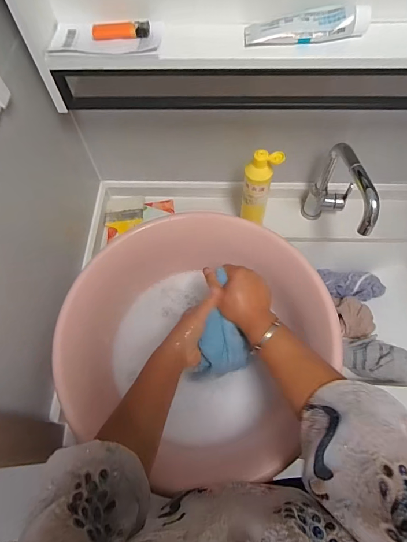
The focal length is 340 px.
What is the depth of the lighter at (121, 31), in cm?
49.3
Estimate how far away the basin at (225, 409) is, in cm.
59.9
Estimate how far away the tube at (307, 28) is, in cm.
47.1
